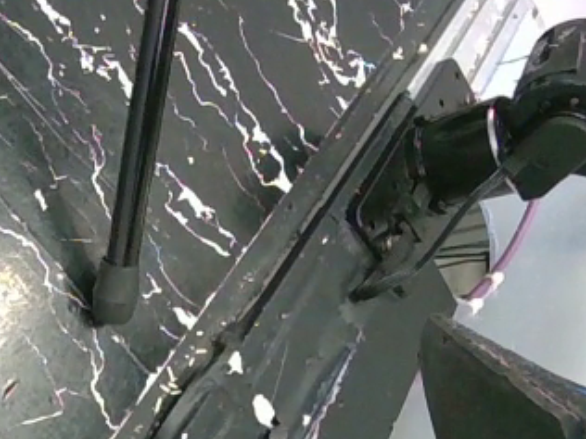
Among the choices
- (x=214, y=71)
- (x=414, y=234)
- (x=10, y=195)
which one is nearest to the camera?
(x=10, y=195)

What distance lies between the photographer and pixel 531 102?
41.9 centimetres

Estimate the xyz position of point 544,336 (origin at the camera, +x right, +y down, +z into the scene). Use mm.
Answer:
(202, 95, 607)

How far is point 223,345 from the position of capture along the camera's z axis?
350 millimetres

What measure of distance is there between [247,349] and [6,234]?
139mm

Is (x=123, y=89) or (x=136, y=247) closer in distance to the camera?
(x=136, y=247)

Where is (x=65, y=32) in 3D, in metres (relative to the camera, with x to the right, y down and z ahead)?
(-0.099, -0.082, 0.311)

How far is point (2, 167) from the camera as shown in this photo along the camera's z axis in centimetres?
27.5

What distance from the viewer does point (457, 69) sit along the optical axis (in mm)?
574

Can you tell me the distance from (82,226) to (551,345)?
44.5 cm

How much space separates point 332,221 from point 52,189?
18.5cm

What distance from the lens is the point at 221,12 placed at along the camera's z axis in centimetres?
39.0

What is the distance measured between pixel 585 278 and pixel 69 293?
0.543m

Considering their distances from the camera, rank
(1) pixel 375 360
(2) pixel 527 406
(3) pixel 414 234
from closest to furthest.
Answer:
1. (2) pixel 527 406
2. (1) pixel 375 360
3. (3) pixel 414 234

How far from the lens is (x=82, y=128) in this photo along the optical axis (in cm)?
30.8

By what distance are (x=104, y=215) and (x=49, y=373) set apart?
0.072 metres

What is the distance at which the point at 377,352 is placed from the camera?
433 mm

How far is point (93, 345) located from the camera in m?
0.291

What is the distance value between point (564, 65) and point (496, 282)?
188 millimetres

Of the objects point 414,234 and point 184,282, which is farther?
point 414,234

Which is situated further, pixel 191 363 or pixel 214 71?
pixel 214 71

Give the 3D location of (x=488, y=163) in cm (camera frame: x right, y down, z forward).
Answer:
(11.7, -3.3, 45.6)

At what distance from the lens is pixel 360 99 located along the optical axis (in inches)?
18.69
